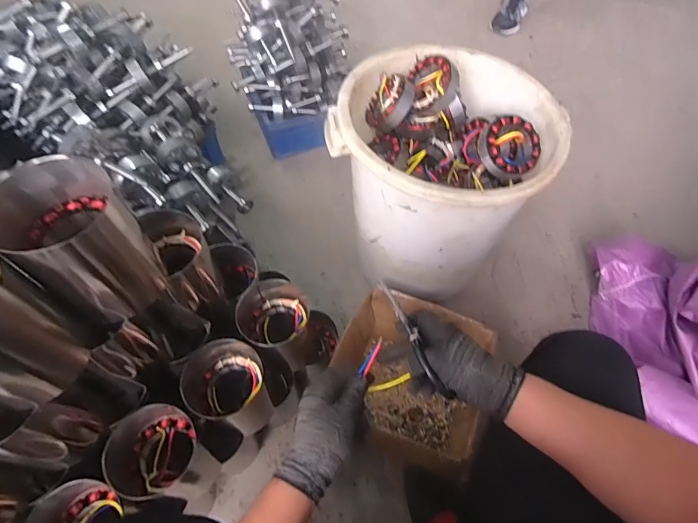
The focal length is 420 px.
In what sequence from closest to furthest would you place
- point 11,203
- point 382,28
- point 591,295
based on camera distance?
point 11,203 < point 591,295 < point 382,28

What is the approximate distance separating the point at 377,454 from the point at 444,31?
1708 mm

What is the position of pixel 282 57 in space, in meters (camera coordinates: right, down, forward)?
(-0.175, -0.545, 1.133)

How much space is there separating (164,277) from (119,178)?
0.25m

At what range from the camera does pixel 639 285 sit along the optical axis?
98.6 cm

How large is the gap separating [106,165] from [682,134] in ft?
6.18

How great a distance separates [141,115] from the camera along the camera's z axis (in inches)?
37.95

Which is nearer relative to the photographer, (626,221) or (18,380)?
(18,380)

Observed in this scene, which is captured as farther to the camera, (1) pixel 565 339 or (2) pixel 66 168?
(1) pixel 565 339

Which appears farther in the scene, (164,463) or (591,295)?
(591,295)

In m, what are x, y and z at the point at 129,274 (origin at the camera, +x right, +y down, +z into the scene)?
(-0.267, 0.016, 0.533)

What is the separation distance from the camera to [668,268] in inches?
41.53

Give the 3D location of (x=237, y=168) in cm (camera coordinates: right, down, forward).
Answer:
(-32.5, -27.4, 125.8)

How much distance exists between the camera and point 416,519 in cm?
81.0

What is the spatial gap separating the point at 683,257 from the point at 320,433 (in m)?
1.22

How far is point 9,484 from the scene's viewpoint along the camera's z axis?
1.774 ft

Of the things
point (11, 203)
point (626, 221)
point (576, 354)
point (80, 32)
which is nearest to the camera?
point (11, 203)

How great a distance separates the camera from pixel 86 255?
467mm

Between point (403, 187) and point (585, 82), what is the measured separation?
129.3cm

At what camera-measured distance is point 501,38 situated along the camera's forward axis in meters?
1.73

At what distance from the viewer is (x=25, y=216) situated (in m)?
0.48

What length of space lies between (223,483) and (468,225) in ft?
2.26

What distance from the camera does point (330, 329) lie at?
3.045 ft
